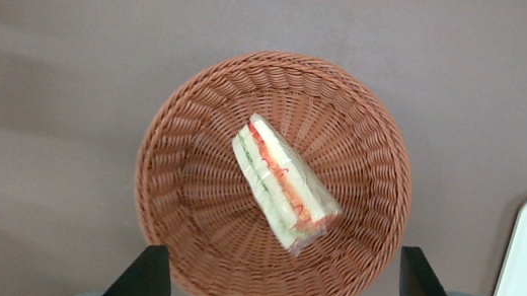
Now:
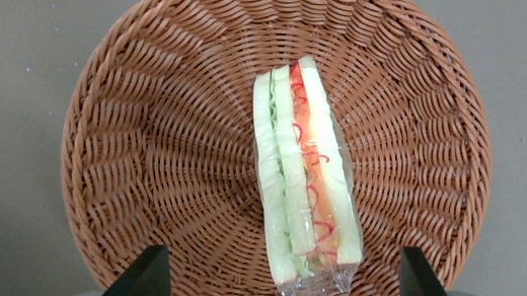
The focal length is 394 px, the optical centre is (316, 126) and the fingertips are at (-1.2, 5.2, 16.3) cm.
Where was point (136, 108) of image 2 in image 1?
[177, 157]
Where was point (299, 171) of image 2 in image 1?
[275, 184]
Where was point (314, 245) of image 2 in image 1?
[297, 219]
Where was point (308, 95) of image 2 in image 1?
[263, 138]
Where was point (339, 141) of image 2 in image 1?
[289, 157]
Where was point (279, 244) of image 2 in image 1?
[279, 228]
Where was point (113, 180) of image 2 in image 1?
[167, 207]
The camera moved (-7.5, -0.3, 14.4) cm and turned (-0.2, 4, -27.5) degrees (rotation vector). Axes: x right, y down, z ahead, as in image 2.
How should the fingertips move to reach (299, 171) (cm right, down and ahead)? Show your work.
Match in image 1: (275, 184)
Lens distortion: small
Without the rotation = (275, 184) rotated by (0.2, -4, 27.5) degrees = (226, 151)
Parallax in x = 226 - 299 = -73 px
Pixels from centre = 226 - 316 = -90 px
Depth = (focal length · move right - pixels from centre · move ahead) / parallax = (394 · (-7.5) - (-90) · 14.4) / (-73) = (-2955 - (-1296)) / (-73) = -1659 / (-73) = 22.7 cm
Right of the camera = (x - centre x) · depth / focal length = (299 - 316) · 22.7 / 394 = -1.0 cm
Down from the camera = (y - centre y) · depth / focal length = (171 - 126) · 22.7 / 394 = 2.6 cm
Offset = (right, down, depth) - fingertips = (-1.0, 2.6, 22.7) - (-1.2, 5.2, 16.3) = (0.2, -2.6, 6.4) cm
Would closing now pinch that exact spot? no
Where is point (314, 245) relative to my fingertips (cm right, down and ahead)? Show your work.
Match in image 1: (297, 219)
Lens distortion: small
Without the rotation = (297, 219) rotated by (0.2, -4, 27.5) degrees = (229, 193)
Parallax in x = 229 - 314 = -85 px
Pixels from centre = 229 - 316 = -87 px
Depth = (focal length · move right - pixels from centre · move ahead) / parallax = (394 · (-7.5) - (-87) · 14.4) / (-85) = (-2955 - (-1252.8)) / (-85) = -1702.2 / (-85) = 20.0 cm
Right of the camera = (x - centre x) · depth / focal length = (314 - 316) · 20.0 / 394 = -0.1 cm
Down from the camera = (y - centre y) · depth / focal length = (245 - 126) · 20.0 / 394 = 6.0 cm
Offset = (right, down, depth) - fingertips = (-0.1, 6.0, 20.0) - (-1.2, 5.2, 16.3) = (1.1, 0.8, 3.7) cm
Would closing now pinch that exact spot? no
